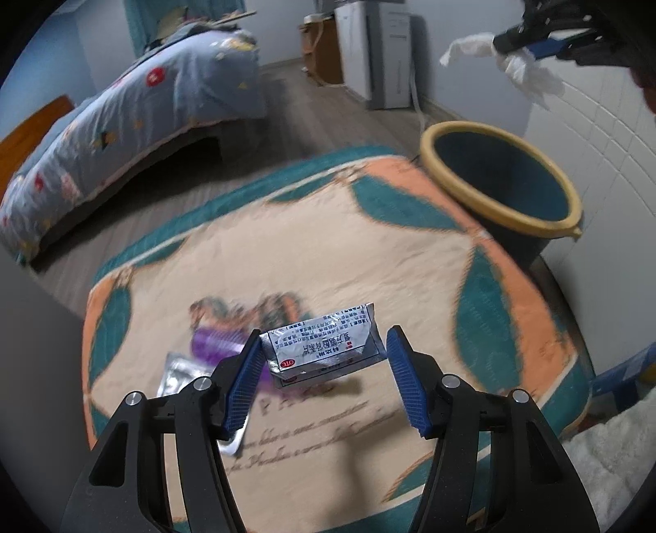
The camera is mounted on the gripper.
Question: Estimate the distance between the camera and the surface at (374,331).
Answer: About 11.6 cm.

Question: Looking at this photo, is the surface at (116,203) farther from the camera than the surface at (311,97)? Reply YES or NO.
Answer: NO.

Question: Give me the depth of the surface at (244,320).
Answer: About 21.5 cm.

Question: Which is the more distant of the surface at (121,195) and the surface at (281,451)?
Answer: The surface at (121,195).

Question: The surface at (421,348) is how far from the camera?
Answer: About 17.7 cm.

